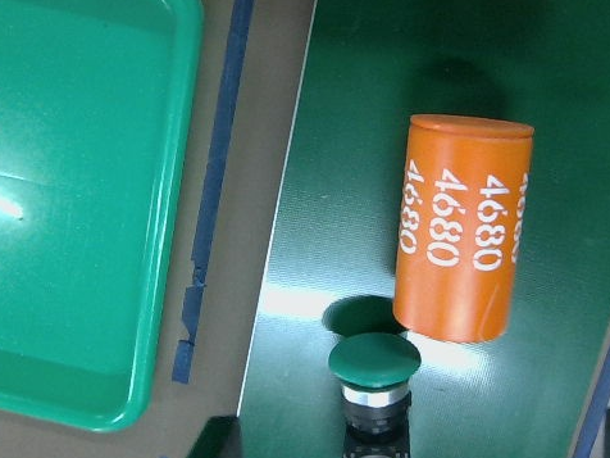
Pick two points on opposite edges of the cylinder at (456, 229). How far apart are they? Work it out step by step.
Physical span: about 4.4 cm
Edge pixels: (400, 223), (519, 236)
Apparent span = sqrt((519 - 400)^2 + (236 - 223)^2) = 120 px
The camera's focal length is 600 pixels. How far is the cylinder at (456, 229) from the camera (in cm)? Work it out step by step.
Distance from the camera = focal length * physical span / apparent span = 600 * 4.4 / 120 = 22.0 cm
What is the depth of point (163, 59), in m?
0.30
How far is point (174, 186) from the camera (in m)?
0.29
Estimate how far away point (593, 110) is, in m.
0.23
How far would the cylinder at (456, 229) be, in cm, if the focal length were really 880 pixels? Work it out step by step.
Distance from the camera = focal length * physical span / apparent span = 880 * 4.4 / 120 = 32.3 cm
